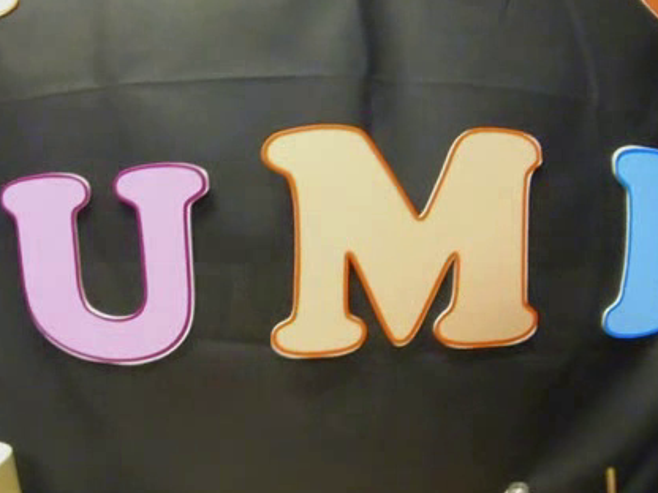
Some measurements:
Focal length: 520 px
Query: Estimate the true distance between the spot at pixel [307, 86] and the spot at pixel [65, 277]. Spell it out.
Result: Forty-two centimetres
Query: Checking: how far is the spot at pixel [462, 427] from my camera right now? Spell it out.
Result: Sixty-five centimetres
Query: Range to the spot at pixel [307, 86]? Spell it out.
Result: Sixty centimetres
Query: I'm checking: the spot at pixel [464, 41] further than 34 centimetres from the camera?
Result: Yes
Query: Please estimate how far the spot at pixel [79, 370] lies from the spot at pixel [462, 427]. Spell it out.
Result: Fifty-four centimetres
Query: What's the length of the vector from the spot at pixel [464, 41] to the spot at pixel [268, 204]? Spell it out.
Result: Thirty-eight centimetres
Query: how far away is the spot at pixel [255, 354] from the camera in this shot
Spell it out.
Result: Sixty-one centimetres
